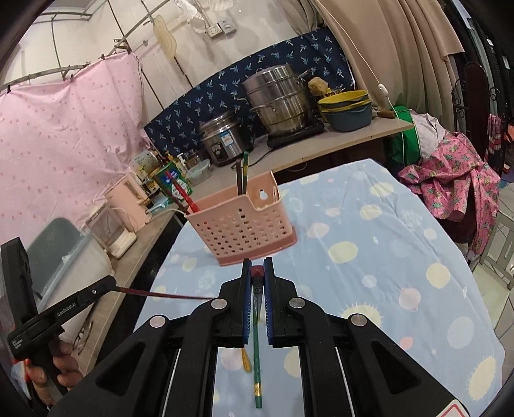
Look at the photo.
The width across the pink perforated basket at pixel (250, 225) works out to 17.8 centimetres.
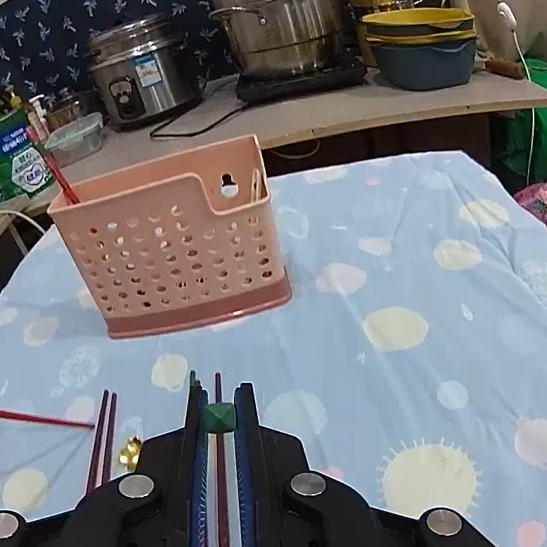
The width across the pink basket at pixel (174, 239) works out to 17.6 centimetres.
